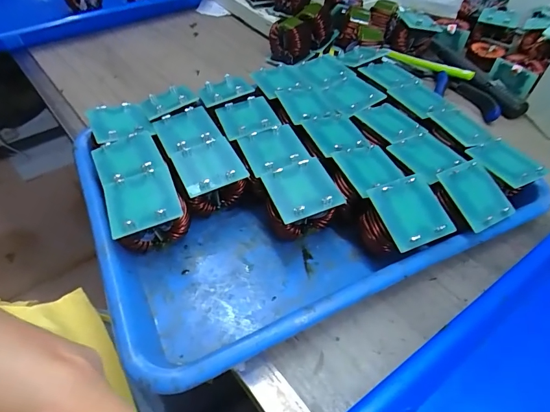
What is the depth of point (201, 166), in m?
0.28
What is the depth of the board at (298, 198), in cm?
27.3
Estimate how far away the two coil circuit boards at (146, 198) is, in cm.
27.1
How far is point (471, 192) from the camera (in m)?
0.26
